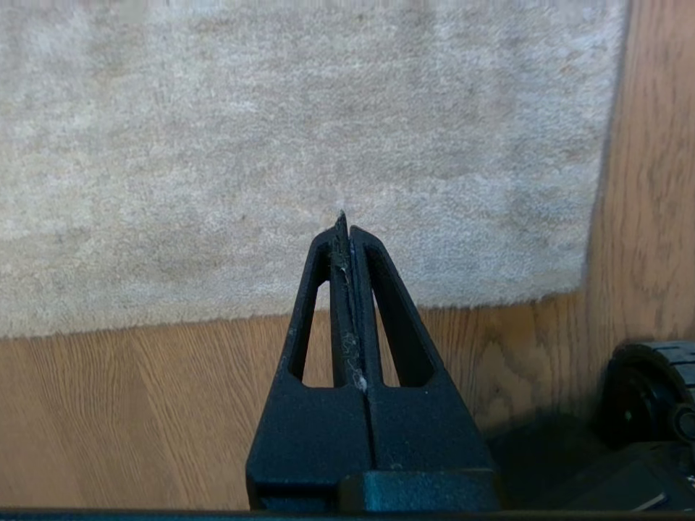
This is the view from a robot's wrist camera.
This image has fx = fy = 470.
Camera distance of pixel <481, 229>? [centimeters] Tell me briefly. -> The estimated depth of pixel <481, 229> from the camera is 46.8 centimeters.
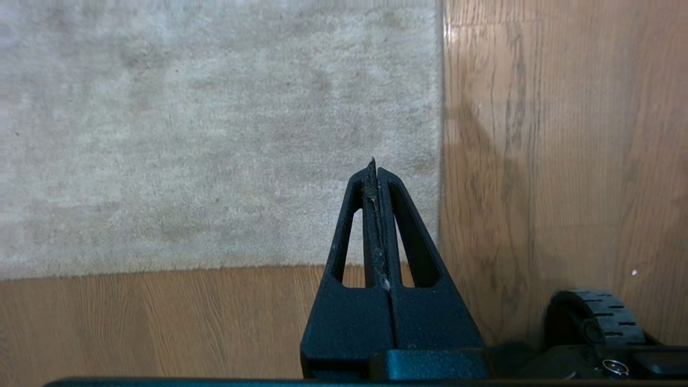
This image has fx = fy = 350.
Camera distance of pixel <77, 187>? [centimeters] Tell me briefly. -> The estimated depth of pixel <77, 187> from the camera is 54.8 centimeters.
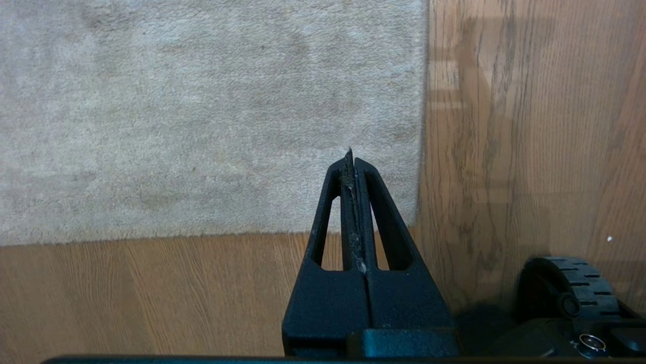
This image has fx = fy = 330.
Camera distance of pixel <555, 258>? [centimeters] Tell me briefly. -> The estimated depth of pixel <555, 258> from the camera is 47.8 centimeters.
